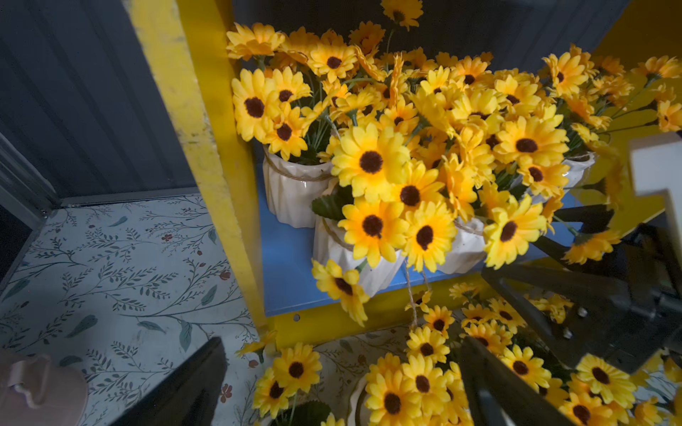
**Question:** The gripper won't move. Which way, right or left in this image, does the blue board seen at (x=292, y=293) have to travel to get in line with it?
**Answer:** right

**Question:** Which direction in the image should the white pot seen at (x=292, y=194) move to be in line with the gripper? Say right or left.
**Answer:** right

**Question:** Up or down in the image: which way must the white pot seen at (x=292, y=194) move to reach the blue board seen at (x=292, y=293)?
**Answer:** down

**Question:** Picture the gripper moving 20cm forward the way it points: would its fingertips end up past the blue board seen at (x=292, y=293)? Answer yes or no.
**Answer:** Yes

